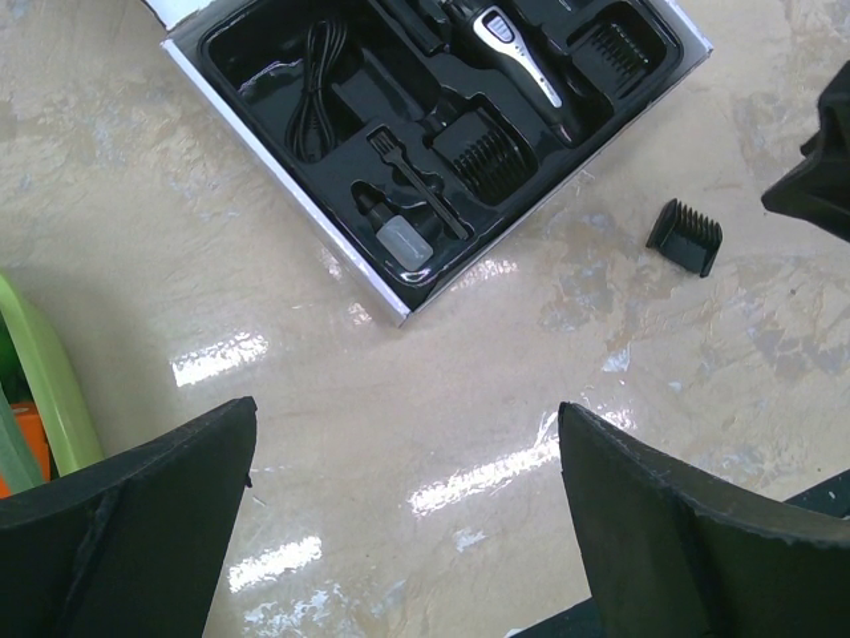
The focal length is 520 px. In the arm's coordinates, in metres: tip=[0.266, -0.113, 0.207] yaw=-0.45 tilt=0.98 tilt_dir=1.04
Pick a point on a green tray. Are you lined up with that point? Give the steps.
Green tray: pixel (75, 445)
Spot straight below the gripper: (380, 400)
Offset right in the image ≈ -0.147 m
Offset up in the image ≈ -0.022 m
Image right, in the arm's axes = (cos(yaw), sin(yaw)) = (cos(-0.45), sin(-0.45)) = (0.900, -0.435)
Image up, in the arm's axes = (-sin(yaw), cos(yaw)) = (0.435, 0.900)
Move = offset right * image right + offset up * image up = -0.147 * (0.900, -0.435) + (-0.022) * (0.435, 0.900) = (-0.142, 0.044) m
Goal = tip + move = (0.266, -0.113) + (-0.142, 0.044) = (0.124, -0.069) m
Distance to move = sqrt((-0.142)^2 + 0.044^2) = 0.149 m
Lined up (within 0.02 m)? 0.149 >= 0.02, so no
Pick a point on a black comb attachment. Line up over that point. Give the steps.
Black comb attachment: pixel (685, 235)
Spot straight below the gripper: (380, 400)
Offset right in the image ≈ 0.218 m
Offset up in the image ≈ 0.119 m
Image right, in the arm's axes = (cos(yaw), sin(yaw)) = (cos(-0.45), sin(-0.45)) = (0.900, -0.435)
Image up, in the arm's axes = (-sin(yaw), cos(yaw)) = (0.435, 0.900)
Move = offset right * image right + offset up * image up = 0.218 * (0.900, -0.435) + 0.119 * (0.435, 0.900) = (0.248, 0.012) m
Goal = tip + move = (0.266, -0.113) + (0.248, 0.012) = (0.514, -0.101) m
Distance to move = sqrt(0.248^2 + 0.012^2) = 0.248 m
Lined up before the move (within 0.02 m)? 0.248 >= 0.02, so no
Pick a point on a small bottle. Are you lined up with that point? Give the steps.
Small bottle: pixel (400, 238)
Spot straight below the gripper: (380, 400)
Offset right in the image ≈ 0.008 m
Offset up in the image ≈ 0.092 m
Image right, in the arm's axes = (cos(yaw), sin(yaw)) = (cos(-0.45), sin(-0.45)) = (0.900, -0.435)
Image up, in the arm's axes = (-sin(yaw), cos(yaw)) = (0.435, 0.900)
Move = offset right * image right + offset up * image up = 0.008 * (0.900, -0.435) + 0.092 * (0.435, 0.900) = (0.047, 0.079) m
Goal = tip + move = (0.266, -0.113) + (0.047, 0.079) = (0.313, -0.034) m
Distance to move = sqrt(0.047^2 + 0.079^2) = 0.092 m
Lined up (within 0.02 m)? 0.092 >= 0.02, so no
